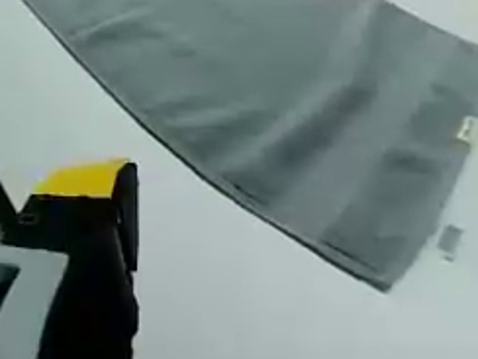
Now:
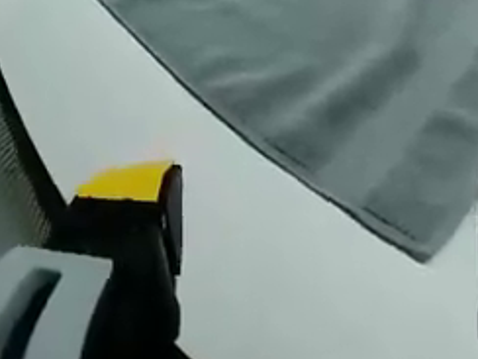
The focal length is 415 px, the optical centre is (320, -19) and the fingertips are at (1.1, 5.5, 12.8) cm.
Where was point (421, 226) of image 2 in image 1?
[380, 257]
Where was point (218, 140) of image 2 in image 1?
[176, 175]
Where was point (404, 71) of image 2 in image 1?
[359, 108]
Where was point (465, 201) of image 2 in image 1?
[421, 233]
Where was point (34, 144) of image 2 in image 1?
out of view
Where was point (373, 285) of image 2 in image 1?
[333, 314]
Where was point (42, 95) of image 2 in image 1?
[5, 129]
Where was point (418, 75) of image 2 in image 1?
[372, 111]
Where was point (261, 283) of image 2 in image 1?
[222, 312]
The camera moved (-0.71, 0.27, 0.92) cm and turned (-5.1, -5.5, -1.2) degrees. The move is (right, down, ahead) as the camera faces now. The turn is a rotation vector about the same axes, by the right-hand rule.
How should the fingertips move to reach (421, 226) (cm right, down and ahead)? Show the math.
Match in image 1: (380, 257)
Lens distortion: too large to triangulate
Estimated depth ~ 22.1 cm
Right of the camera ~ 6.3 cm
Down from the camera ~ 15.3 cm
Offset = (right, down, depth) - fingertips = (6.3, 15.3, 22.1) - (1.1, 5.5, 12.8) = (5.2, 9.8, 9.3) cm
Between the fingers? no
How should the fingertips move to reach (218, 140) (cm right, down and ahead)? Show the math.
Match in image 1: (176, 175)
Lens distortion: too large to triangulate
Estimated depth ~ 26.1 cm
Right of the camera ~ -6.9 cm
Down from the camera ~ 10.8 cm
Offset = (right, down, depth) - fingertips = (-6.9, 10.8, 26.1) - (1.1, 5.5, 12.8) = (-8.0, 5.3, 13.3) cm
Between the fingers? no
